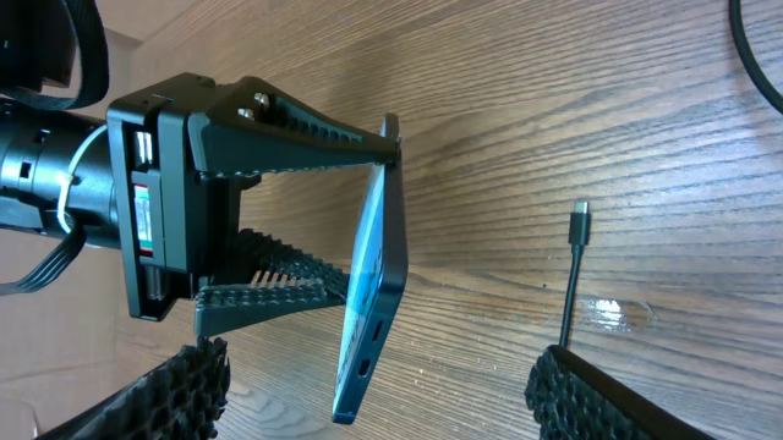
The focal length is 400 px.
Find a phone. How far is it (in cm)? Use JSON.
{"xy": [379, 263], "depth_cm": 11.3}
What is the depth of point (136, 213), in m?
0.152
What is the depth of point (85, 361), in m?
0.737
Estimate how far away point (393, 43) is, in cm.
35.9
